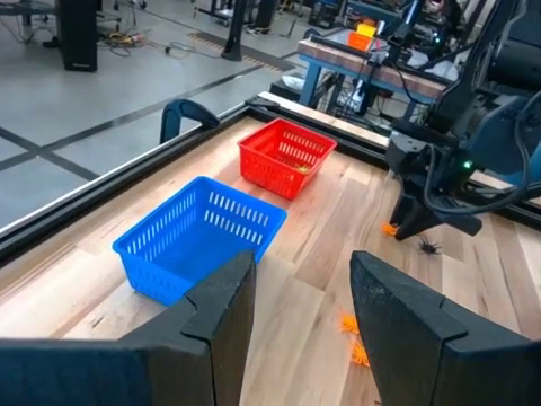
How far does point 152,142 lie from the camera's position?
2.329m

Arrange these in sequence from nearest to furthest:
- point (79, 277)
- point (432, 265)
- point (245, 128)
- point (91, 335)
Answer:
point (91, 335), point (79, 277), point (432, 265), point (245, 128)

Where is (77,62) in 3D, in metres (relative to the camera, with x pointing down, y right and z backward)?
(-1.155, -1.591, -3.007)

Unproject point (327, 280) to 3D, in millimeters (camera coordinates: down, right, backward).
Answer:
(89, 65, -418)

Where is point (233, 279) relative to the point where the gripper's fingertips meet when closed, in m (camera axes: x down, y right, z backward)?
(-0.003, -0.019, 0.026)

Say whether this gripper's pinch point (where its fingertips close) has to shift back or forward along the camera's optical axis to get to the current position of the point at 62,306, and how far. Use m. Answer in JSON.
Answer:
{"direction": "forward", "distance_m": 0.204}

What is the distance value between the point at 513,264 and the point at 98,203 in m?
0.581

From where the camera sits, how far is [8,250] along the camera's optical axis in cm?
33.3

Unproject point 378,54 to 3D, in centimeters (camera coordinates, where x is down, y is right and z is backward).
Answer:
(-67.1, 48.8, -164.7)

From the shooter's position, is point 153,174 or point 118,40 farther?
point 118,40

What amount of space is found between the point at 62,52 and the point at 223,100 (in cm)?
133.2

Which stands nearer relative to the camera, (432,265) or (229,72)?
(432,265)

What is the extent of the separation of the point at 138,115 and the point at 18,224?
96.06 inches

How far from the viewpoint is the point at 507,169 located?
367mm

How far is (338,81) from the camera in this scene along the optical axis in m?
2.786

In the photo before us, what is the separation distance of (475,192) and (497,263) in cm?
17.6

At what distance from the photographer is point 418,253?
1.650ft

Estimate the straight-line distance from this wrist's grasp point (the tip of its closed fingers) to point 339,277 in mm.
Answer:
332

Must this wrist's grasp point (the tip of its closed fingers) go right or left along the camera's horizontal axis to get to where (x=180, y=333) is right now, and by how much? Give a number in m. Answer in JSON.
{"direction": "left", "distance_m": 0.026}

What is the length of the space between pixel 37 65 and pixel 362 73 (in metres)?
2.633

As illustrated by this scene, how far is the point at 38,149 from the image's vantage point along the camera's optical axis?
1980mm

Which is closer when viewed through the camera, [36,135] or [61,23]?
[36,135]

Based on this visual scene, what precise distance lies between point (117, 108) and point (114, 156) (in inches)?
26.70

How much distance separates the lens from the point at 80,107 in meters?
2.496

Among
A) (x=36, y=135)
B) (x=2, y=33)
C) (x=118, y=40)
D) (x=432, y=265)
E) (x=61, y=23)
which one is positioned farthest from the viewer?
(x=118, y=40)

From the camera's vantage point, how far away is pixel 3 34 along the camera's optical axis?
10.707 ft

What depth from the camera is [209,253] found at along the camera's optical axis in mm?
403
